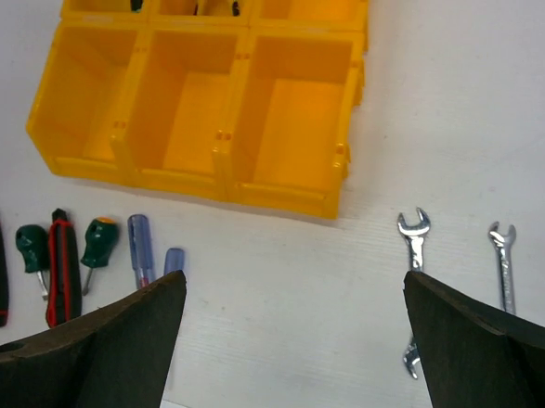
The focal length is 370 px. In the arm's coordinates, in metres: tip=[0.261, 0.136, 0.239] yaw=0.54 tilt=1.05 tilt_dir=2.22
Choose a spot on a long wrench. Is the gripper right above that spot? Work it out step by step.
Long wrench: at (414, 234)
Going straight down, the gripper lands at: (341, 292)
Error right in the picture: about 0.079 m
Error up in the picture: about 0.059 m
Picture right, in the arm's axes = (cos(yaw), sin(yaw)) = (cos(0.54), sin(0.54)) = (0.858, 0.514)
Picture up, in the arm's axes = (-sin(yaw), cos(yaw)) = (-0.514, 0.858)
Move = error right * picture right + error up * picture up = 0.079 * (0.858, 0.514) + 0.059 * (-0.514, 0.858) = (0.037, 0.091) m
Goal = tip + move = (0.261, 0.136) + (0.037, 0.091) = (0.298, 0.227) m
Distance to move = sqrt(0.037^2 + 0.091^2) = 0.098 m
Lined up (within 0.02 m)? 0.098 >= 0.02, so no
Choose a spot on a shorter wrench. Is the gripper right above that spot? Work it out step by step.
Shorter wrench: at (502, 243)
Going straight down, the gripper lands at: (341, 292)
Error right in the picture: about 0.164 m
Error up in the picture: about 0.045 m
Picture right, in the arm's axes = (cos(yaw), sin(yaw)) = (cos(0.54), sin(0.54)) = (0.858, 0.514)
Picture up, in the arm's axes = (-sin(yaw), cos(yaw)) = (-0.514, 0.858)
Move = error right * picture right + error up * picture up = 0.164 * (0.858, 0.514) + 0.045 * (-0.514, 0.858) = (0.118, 0.123) m
Goal = tip + move = (0.261, 0.136) + (0.118, 0.123) = (0.379, 0.259) m
Distance to move = sqrt(0.118^2 + 0.123^2) = 0.170 m
Lined up (within 0.02 m)? 0.170 >= 0.02, so no
